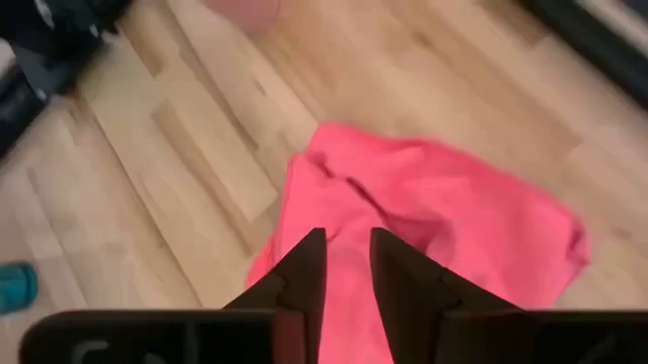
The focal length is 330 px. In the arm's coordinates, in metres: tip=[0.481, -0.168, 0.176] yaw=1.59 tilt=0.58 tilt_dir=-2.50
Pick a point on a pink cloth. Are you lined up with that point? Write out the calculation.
Pink cloth: at (435, 211)
Going straight down, the gripper lands at: (408, 227)
Gap right in the image ≈ 0.022 m
Gap up in the image ≈ 0.013 m
Image right, in the arm's axes = (cos(yaw), sin(yaw)) = (cos(1.59), sin(1.59)) = (-0.019, 1.000)
Image up, in the arm's axes = (-sin(yaw), cos(yaw)) = (-1.000, -0.019)
Move = gap right × image right + gap up × image up = 0.022 × (-0.019, 1.000) + 0.013 × (-1.000, -0.019) = (-0.013, 0.022) m
Goal = tip + move = (0.481, -0.168) + (-0.013, 0.022) = (0.468, -0.146) m
Distance to move = √((-0.013)² + 0.022²) = 0.026 m
Lined up (within 0.02 m)? 0.026 ≥ 0.02, so no
